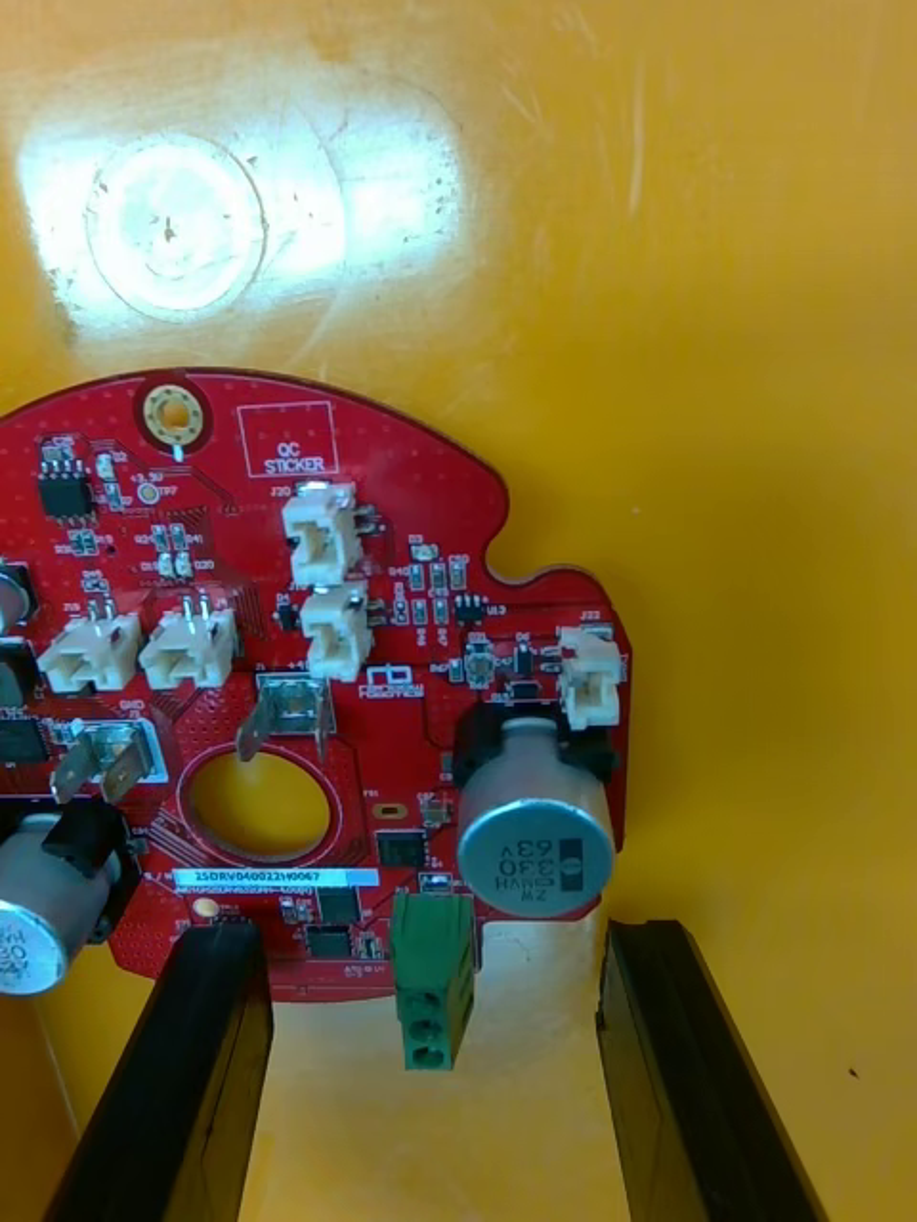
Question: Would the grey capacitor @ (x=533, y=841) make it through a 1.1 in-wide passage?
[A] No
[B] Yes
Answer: B

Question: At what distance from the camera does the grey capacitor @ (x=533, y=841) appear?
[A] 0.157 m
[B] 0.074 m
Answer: B

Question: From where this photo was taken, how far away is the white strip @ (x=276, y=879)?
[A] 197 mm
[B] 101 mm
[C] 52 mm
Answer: B

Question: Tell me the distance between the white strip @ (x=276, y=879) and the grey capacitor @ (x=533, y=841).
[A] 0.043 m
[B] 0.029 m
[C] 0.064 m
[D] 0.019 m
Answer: A

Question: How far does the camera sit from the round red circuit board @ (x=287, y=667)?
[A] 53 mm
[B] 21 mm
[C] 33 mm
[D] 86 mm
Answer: D

